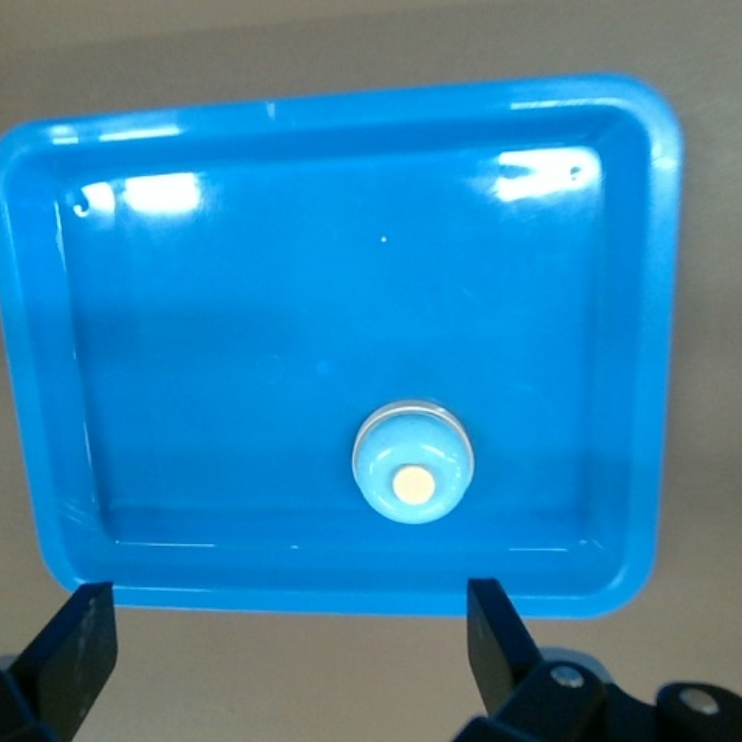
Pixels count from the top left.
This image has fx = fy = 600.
- TCP lateral offset to the tray at (48, 464): left by 14 centimeters
- TCP lateral offset to the blue bell at (411, 464): right by 5 centimeters
- TCP to the blue bell at (411, 464) along tool axis: 13 centimeters
- the tray at (48, 464) forward offset from the fingertips along the gripper's pointing direction: 17 centimeters
